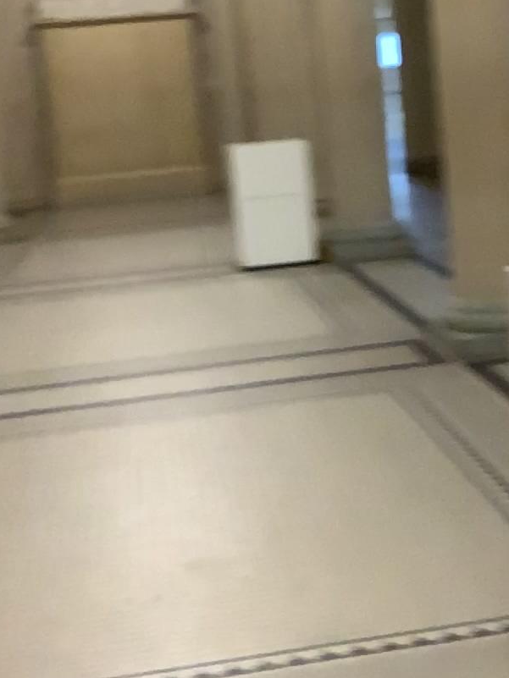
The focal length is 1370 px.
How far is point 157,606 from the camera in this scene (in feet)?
13.0

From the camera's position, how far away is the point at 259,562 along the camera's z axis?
166 inches

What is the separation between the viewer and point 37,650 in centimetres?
376

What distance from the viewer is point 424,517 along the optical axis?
4.45 m
